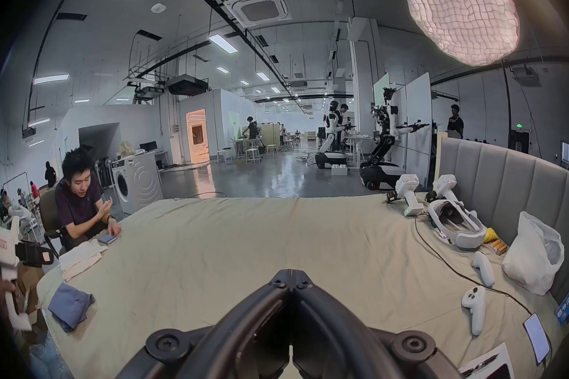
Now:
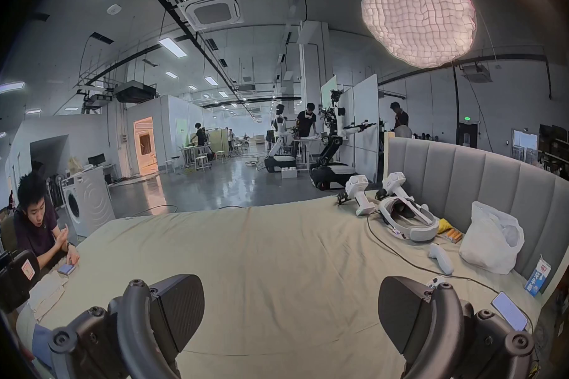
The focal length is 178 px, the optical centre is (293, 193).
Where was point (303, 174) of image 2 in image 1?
[353, 172]
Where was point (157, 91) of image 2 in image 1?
[209, 85]
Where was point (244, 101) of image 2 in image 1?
[296, 97]
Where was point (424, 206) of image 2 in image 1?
[473, 213]
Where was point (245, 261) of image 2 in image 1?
[288, 247]
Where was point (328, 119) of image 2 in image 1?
[380, 118]
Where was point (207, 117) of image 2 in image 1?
[259, 111]
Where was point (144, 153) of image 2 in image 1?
[196, 142]
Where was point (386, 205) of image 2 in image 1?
[435, 208]
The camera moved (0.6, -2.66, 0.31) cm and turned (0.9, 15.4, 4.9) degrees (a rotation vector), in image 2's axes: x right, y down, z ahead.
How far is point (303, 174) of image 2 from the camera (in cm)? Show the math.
Same point in image 1: (353, 172)
Lens distortion: small
Without the rotation = (353, 172) rotated by (-0.9, -15.4, -4.9) degrees = (301, 173)
Parallax in x = 301 − 303 = -2 px, too small to triangulate
Depth ≈ 376.4 cm
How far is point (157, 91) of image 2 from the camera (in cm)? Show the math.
Same point in image 1: (209, 85)
Lens distortion: too large to triangulate
Depth ≈ 483.5 cm
